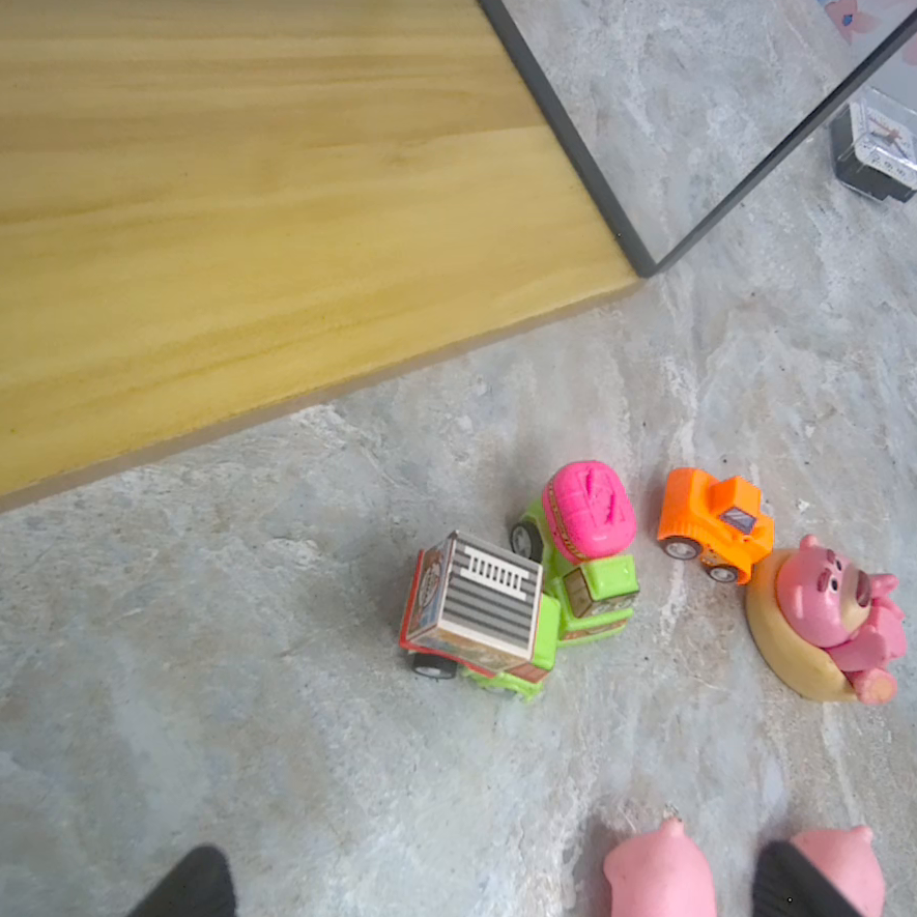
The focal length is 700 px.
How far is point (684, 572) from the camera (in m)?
0.271
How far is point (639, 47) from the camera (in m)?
0.393
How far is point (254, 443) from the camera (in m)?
0.206
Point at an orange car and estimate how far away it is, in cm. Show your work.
Location: (713, 523)
Edges: (661, 516), (773, 538)
Span in the image = √((773 - 661)² + (538 - 516)²) = 114 px
Physical span ≈ 4.4 cm
Depth = focal length · physical span / span in the image = 700 · 4.4 / 114 = 27.0 cm
